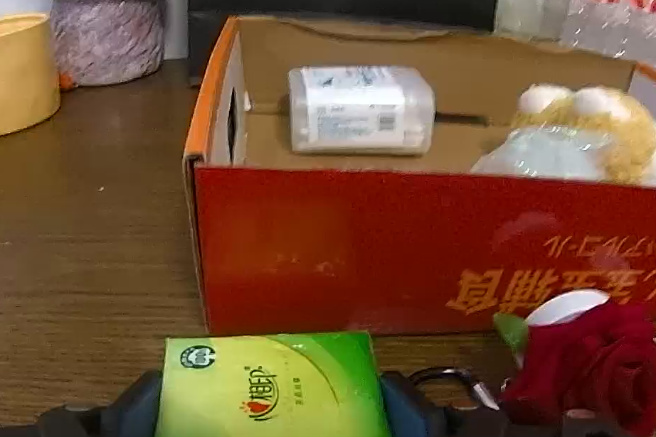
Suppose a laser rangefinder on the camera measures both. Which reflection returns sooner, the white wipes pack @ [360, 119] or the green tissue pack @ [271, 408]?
the green tissue pack
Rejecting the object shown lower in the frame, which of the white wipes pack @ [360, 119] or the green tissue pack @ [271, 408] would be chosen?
the white wipes pack
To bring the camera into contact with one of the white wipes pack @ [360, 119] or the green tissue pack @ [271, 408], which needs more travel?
the white wipes pack
